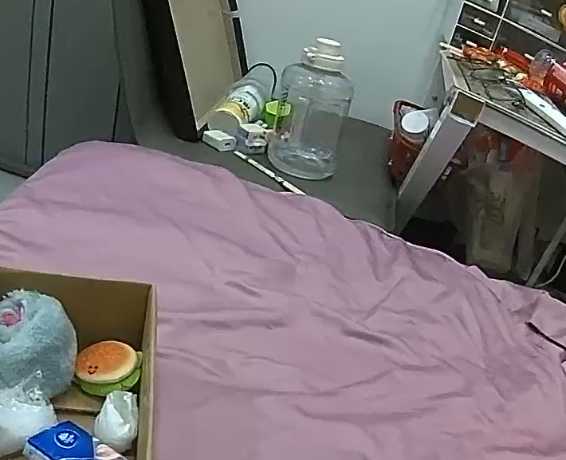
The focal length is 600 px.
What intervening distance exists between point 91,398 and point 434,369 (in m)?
0.351

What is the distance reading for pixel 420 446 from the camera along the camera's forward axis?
50.8 centimetres

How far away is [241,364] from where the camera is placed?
54.3 cm

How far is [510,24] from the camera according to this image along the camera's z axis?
937 millimetres

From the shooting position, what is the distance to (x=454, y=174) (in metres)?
1.146

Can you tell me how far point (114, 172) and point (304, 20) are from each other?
0.616 m

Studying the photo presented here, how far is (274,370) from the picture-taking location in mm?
549

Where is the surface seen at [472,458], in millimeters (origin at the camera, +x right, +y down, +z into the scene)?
(188, 204, 514)

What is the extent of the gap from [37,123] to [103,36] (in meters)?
0.322

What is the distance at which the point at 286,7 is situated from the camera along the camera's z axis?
116.8 cm

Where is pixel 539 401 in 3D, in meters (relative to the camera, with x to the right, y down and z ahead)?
(0.300, 0.178, 0.612)

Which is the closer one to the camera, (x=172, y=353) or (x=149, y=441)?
(x=149, y=441)

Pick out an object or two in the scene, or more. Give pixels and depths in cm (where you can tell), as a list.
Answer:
- cardboard box (143,389)
- blue tissue pack (68,448): 37.5 cm
- clear plastic bag (6,416)
- burger toy (108,366): 44.9 cm
- big clear jug (315,121)
- pink bed cover (358,357): 59.2 cm

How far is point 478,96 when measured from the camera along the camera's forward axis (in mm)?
728

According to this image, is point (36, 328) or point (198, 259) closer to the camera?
point (36, 328)

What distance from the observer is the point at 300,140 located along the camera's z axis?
3.006 feet

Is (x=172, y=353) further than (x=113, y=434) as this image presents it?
Yes

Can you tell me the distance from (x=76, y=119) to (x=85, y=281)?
1054 mm
